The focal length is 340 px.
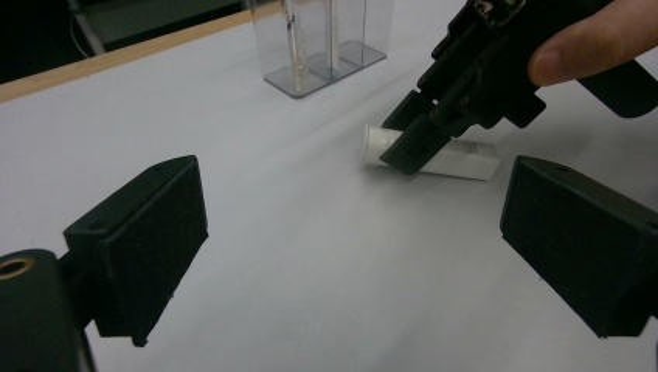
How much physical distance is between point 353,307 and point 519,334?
0.259 feet

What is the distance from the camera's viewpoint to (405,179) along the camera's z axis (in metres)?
0.23

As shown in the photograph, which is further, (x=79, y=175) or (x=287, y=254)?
(x=79, y=175)

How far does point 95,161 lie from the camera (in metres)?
0.26

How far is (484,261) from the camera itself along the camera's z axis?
0.612 feet

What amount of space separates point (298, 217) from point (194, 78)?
0.731 ft

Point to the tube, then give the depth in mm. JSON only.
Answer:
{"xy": [446, 158], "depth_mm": 219}

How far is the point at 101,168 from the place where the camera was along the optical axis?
252 mm

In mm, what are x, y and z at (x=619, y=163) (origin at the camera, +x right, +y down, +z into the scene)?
(208, -16, 239)

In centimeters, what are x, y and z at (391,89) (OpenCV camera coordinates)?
(6.0, -9.2, 32.0)

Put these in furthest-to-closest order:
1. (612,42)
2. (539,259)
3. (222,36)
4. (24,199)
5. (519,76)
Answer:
1. (222,36)
2. (24,199)
3. (519,76)
4. (612,42)
5. (539,259)

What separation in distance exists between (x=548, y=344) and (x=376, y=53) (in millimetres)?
292

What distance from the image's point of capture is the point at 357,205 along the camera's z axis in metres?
0.22

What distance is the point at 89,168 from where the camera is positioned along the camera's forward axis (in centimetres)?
25.2

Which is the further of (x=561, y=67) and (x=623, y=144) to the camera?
(x=623, y=144)

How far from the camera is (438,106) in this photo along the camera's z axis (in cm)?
18.6

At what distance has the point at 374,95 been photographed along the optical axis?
0.31 meters

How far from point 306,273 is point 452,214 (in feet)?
0.32
